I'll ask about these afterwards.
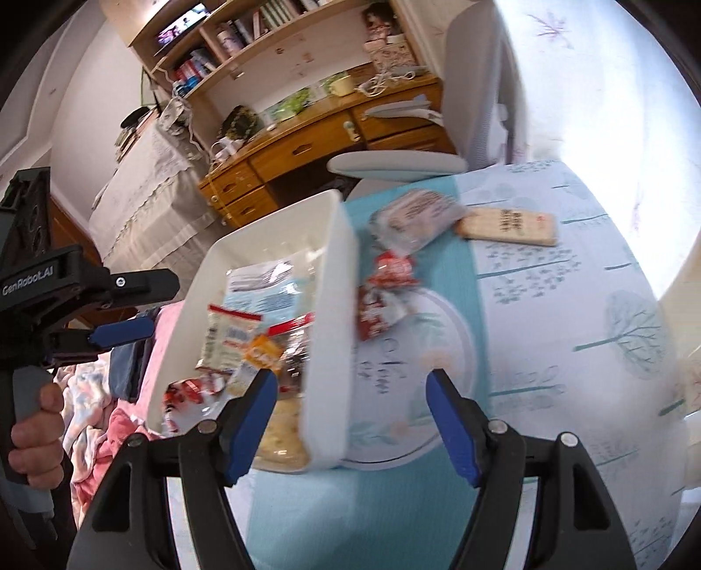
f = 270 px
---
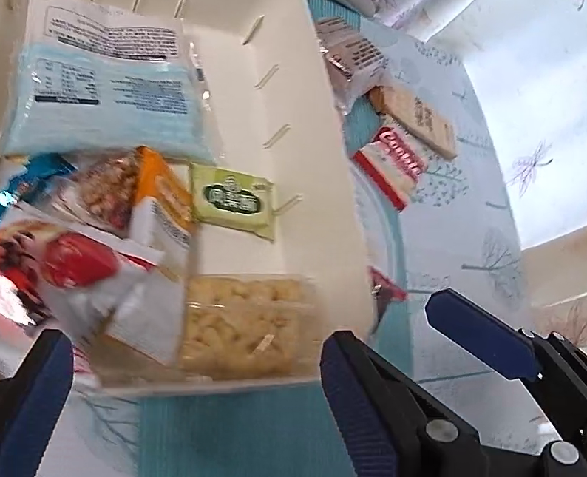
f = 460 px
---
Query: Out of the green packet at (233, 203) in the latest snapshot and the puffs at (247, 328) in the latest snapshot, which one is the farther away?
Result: the green packet
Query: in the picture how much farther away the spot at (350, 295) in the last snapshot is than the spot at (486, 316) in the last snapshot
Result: 8.5 centimeters
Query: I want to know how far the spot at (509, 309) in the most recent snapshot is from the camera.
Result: 48.4 centimeters
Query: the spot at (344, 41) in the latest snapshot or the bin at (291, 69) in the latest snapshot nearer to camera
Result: the bin at (291, 69) in the latest snapshot
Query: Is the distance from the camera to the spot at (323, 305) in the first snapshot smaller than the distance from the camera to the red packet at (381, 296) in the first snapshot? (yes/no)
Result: yes
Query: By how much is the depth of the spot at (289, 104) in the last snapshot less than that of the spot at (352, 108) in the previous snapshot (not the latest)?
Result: 44.3 centimeters
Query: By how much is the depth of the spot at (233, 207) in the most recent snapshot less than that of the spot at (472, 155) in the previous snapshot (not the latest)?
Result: 10.9 centimeters
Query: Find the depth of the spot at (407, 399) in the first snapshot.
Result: 22.9 centimeters
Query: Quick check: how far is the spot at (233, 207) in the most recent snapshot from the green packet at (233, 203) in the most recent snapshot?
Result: 0.4 centimeters
